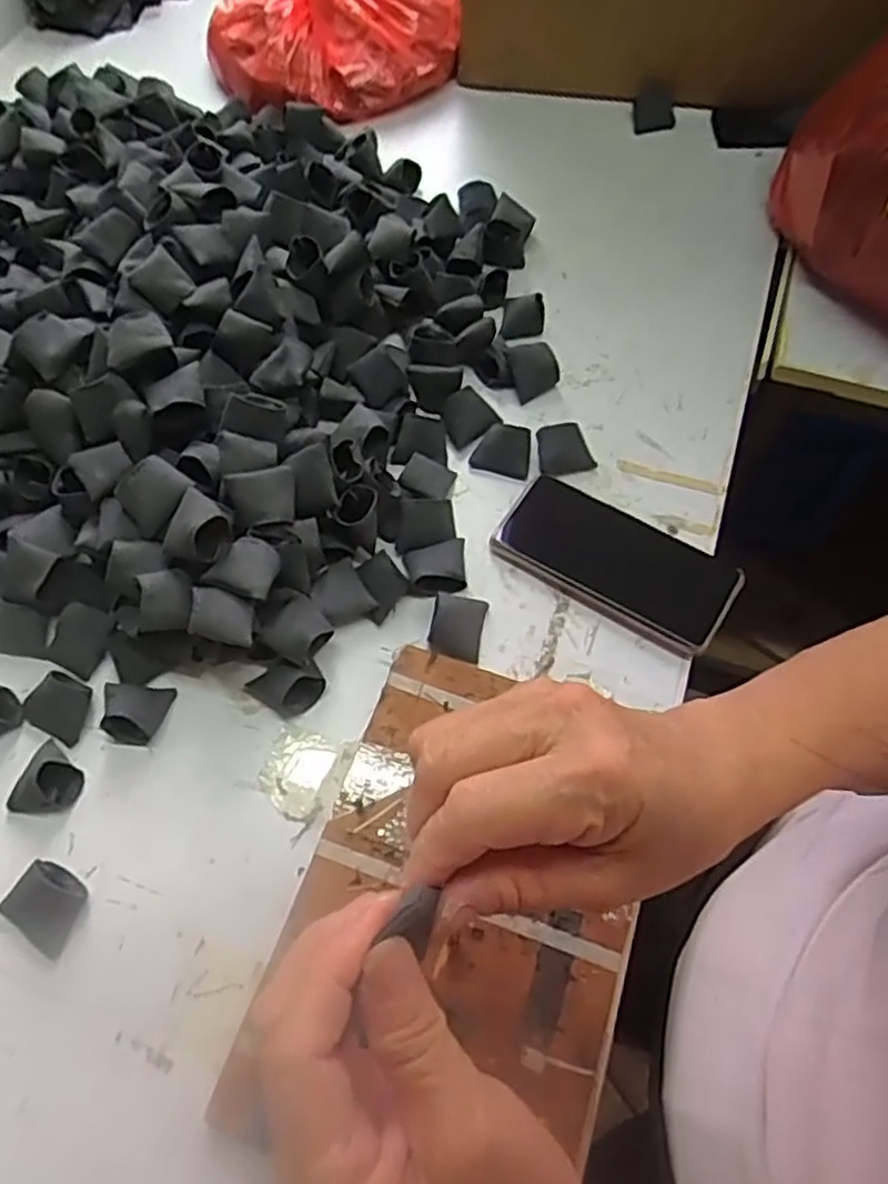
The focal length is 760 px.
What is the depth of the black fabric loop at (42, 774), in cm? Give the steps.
Opposite edges: (59, 745), (15, 813)
True span ~ 4.8 cm
Span in the image = sqrt((59 - 15)**2 + (813 - 745)**2) = 81 px
Distance = focal length * true span / span in the image = 760 * 4.8 / 81 = 45.0 cm
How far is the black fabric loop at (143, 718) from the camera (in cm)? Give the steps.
Opposite edges: (104, 697), (176, 697)
True span ~ 4.5 cm
Span in the image = 176 - 104 = 72 px
Distance = focal length * true span / span in the image = 760 * 4.5 / 72 = 47.5 cm
